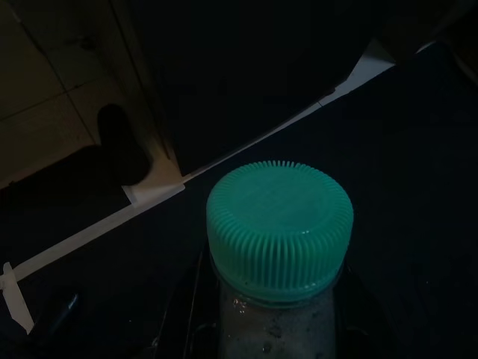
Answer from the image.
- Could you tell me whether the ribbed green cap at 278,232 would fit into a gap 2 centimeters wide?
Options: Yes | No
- No
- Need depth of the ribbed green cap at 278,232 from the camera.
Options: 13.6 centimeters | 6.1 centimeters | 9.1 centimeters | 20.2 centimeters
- 6.1 centimeters
